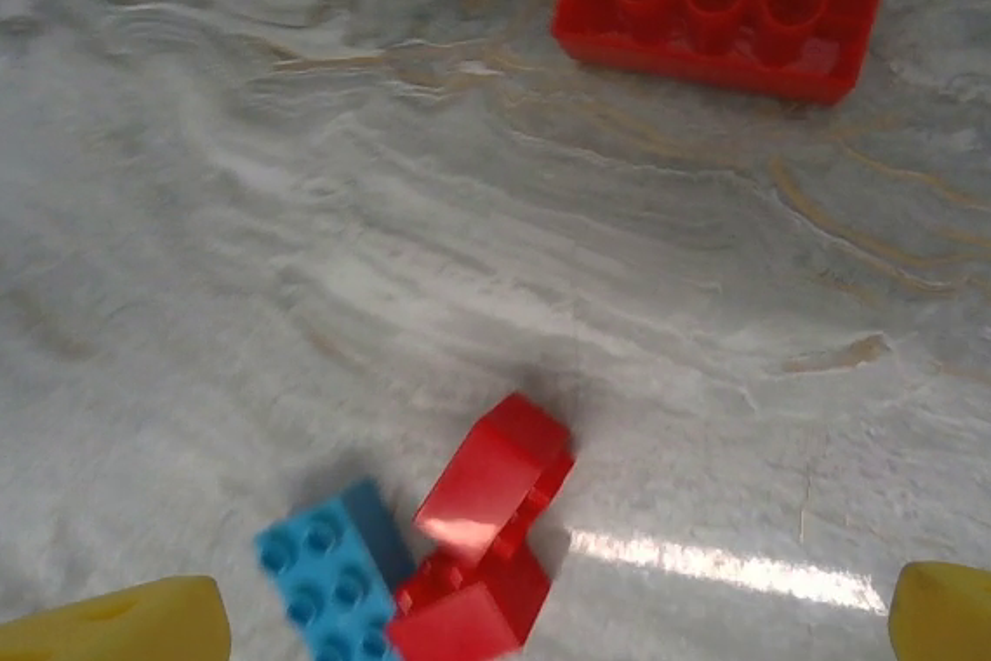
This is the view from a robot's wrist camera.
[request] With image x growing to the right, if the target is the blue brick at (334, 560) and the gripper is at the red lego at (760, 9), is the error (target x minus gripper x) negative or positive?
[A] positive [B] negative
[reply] [B]
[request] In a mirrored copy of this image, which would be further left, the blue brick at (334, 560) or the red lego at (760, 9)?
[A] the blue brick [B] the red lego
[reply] [B]
